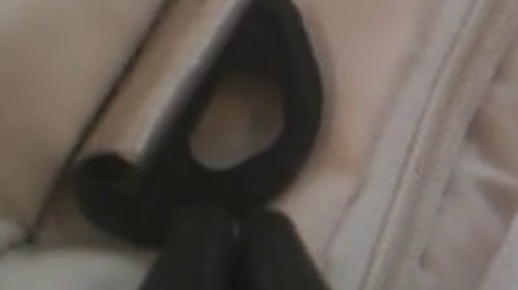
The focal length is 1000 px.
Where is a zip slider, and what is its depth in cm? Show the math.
Pixel: (230, 37)
Edges: (130, 73), (297, 173)
Size in the image = √((297 − 130)² + (173 − 73)²) = 195 px
Actual size ≈ 3.0 cm
Depth = focal length × actual size / size in the image = 1000 × 3.0 / 195 = 15.4 cm
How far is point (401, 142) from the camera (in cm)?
15.2
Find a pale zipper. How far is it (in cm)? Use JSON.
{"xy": [488, 31], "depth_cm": 16.7}
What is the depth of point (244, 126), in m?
0.15
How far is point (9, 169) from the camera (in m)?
0.14
